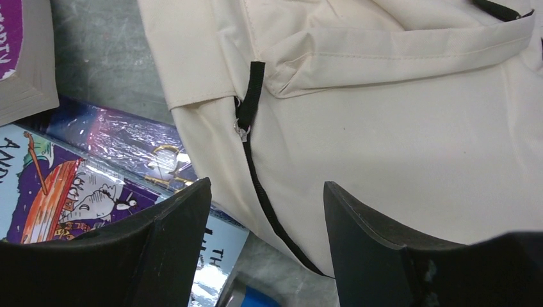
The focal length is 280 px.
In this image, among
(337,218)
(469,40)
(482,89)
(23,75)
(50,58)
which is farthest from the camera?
(482,89)

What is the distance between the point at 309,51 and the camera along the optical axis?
0.705 feet

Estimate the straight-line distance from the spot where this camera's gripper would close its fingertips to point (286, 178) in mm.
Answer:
61

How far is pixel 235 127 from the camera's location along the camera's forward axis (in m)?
0.195

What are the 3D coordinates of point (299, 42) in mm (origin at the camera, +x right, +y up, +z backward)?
(17, 84, -212)

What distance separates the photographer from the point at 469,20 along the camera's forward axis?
0.217 m

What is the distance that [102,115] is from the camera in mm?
211

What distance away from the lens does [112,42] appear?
23.3 cm

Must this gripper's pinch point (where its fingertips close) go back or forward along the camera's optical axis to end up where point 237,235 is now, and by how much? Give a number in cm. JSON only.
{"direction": "forward", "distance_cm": 4.6}

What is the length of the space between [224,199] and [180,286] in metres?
0.092

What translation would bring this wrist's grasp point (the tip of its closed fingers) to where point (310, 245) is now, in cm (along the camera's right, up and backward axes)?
(2.9, -4.4, -3.8)

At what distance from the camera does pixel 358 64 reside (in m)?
0.220

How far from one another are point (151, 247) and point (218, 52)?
0.543 feet

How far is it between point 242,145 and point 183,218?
3.74 inches

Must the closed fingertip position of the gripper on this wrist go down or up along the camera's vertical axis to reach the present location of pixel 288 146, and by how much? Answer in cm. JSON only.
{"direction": "up", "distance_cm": 2.3}

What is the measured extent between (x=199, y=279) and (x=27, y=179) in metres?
0.133

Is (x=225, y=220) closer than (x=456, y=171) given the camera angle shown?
Yes

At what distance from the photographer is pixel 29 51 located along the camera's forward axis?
0.174 metres

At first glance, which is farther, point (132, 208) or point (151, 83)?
point (151, 83)

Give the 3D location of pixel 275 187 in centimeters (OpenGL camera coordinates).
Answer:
(-0.1, -2.6, -20.4)

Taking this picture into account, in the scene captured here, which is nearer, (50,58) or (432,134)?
(50,58)

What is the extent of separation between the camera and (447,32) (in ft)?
0.718

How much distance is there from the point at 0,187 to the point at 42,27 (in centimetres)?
11.5

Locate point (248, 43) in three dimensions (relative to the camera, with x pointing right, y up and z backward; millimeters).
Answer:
(-22, 85, -217)

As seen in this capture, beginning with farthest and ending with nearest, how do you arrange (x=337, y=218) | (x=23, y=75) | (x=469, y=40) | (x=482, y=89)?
(x=482, y=89) → (x=469, y=40) → (x=23, y=75) → (x=337, y=218)

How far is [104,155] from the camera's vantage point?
207mm
